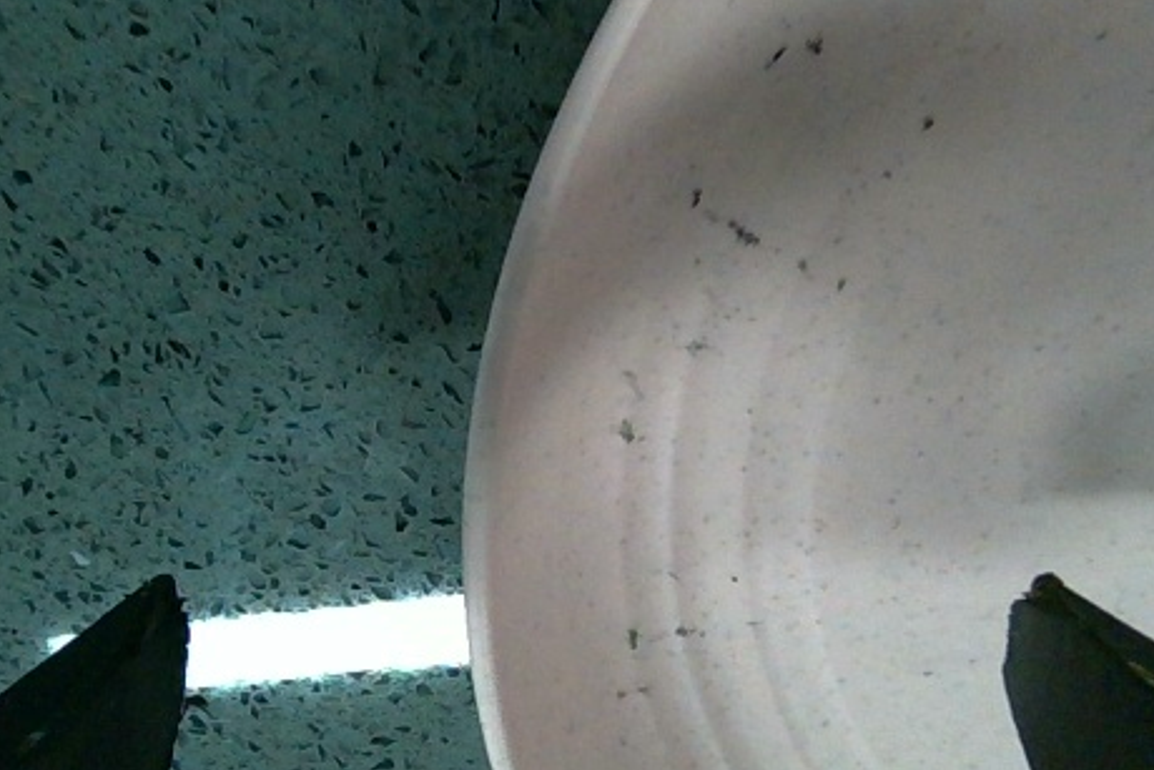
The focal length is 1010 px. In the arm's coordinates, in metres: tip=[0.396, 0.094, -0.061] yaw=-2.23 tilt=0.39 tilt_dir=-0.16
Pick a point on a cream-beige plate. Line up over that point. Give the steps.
Cream-beige plate: at (899, 302)
Where the gripper would land: (599, 573)
Offset right in the picture ≈ 0.032 m
Offset up in the picture ≈ 0.030 m
Picture right, in the arm's axes = (cos(yaw), sin(yaw)) = (cos(-2.23), sin(-2.23)) = (-0.612, -0.790)
Picture up, in the arm's axes = (-sin(yaw), cos(yaw)) = (0.790, -0.612)
Move = offset right * picture right + offset up * picture up = 0.032 * (-0.612, -0.790) + 0.030 * (0.790, -0.612) = (0.004, -0.044) m
New position = tip + move = (0.396, 0.094) + (0.004, -0.044) = (0.400, 0.050) m
Length of the move = sqrt(0.004^2 + (-0.044)^2) = 0.044 m
Lined up to begin with (within 0.02 m)? 0.044 >= 0.02, so no
